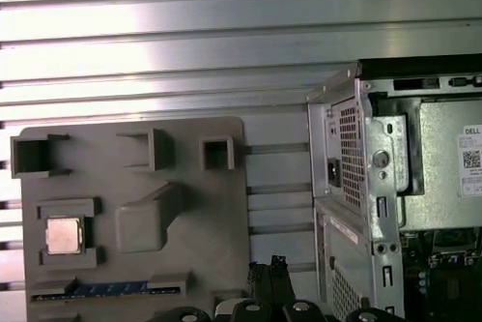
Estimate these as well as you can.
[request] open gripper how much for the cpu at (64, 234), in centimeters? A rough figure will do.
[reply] 3 centimeters
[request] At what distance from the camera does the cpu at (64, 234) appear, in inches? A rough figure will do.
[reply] 14 inches
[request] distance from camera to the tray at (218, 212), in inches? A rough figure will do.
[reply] 15 inches
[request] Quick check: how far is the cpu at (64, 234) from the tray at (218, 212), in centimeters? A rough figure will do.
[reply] 15 centimeters
